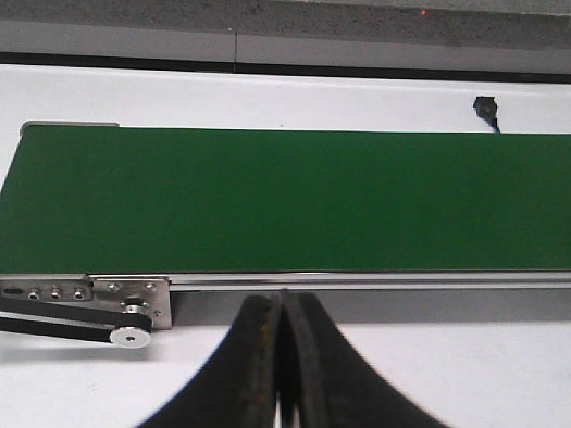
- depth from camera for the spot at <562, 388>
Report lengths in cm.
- About 40.5 centimetres from the camera.
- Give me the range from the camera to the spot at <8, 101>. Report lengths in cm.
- Depth: 55.9 centimetres.
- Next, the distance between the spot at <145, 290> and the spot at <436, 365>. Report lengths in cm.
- Roughly 22.3 centimetres in a straight line.
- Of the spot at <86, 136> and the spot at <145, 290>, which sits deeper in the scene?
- The spot at <86, 136>.
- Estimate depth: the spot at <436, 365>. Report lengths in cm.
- It's roughly 40.8 centimetres from the lens.
